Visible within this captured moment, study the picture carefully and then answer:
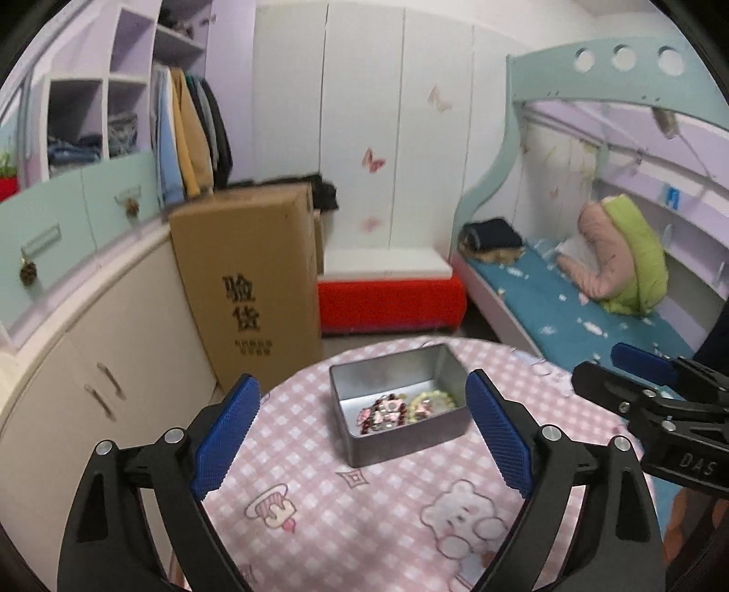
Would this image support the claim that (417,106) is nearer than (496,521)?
No

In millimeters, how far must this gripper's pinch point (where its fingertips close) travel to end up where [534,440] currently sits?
84

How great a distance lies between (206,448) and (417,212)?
159.0cm

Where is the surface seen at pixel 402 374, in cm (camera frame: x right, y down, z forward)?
(5.3, 8.9, 34.1)

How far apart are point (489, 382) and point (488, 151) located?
1.668 metres

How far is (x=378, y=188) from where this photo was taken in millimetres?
1425

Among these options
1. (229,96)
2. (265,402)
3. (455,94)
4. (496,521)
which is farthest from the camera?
(455,94)

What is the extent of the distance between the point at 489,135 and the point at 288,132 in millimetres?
1103

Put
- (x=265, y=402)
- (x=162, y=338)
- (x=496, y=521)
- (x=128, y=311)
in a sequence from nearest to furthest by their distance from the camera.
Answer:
(x=496, y=521)
(x=265, y=402)
(x=128, y=311)
(x=162, y=338)

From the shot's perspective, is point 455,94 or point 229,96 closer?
point 229,96

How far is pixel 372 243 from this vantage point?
5.224 ft

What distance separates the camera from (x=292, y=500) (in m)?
0.223

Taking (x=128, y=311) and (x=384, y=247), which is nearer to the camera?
(x=128, y=311)

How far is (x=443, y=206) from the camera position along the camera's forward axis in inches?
58.98

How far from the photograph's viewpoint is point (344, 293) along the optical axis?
52.06 inches

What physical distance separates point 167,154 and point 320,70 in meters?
0.867

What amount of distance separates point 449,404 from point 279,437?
0.675 feet

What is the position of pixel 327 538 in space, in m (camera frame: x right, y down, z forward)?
(-0.030, 0.216, 0.190)

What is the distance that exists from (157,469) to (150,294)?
0.837 metres

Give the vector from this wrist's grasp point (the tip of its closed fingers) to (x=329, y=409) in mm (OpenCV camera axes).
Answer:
(-37, 94, 194)

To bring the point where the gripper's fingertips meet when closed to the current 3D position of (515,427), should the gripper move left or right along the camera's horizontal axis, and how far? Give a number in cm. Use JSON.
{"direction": "right", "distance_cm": 5.0}

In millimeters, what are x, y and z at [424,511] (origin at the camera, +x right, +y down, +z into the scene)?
(63, 202, 214)

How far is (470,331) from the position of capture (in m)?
1.561

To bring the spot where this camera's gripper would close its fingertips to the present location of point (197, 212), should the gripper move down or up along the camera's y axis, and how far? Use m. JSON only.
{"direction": "up", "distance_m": 0.305}

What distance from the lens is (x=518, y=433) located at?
71 millimetres

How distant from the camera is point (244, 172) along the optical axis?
1.243 meters

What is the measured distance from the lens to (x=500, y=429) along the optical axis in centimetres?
8.1
